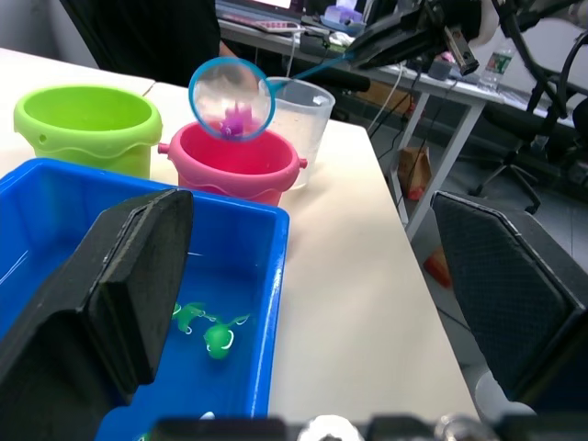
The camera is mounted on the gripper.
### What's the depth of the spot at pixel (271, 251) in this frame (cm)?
24.9 cm

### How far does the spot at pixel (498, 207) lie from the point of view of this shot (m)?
0.077 m

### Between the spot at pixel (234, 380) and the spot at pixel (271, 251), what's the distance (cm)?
8.5 cm

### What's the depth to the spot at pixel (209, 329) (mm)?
241 mm

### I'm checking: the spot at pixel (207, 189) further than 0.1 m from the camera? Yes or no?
Yes

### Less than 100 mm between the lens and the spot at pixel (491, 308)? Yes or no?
Yes

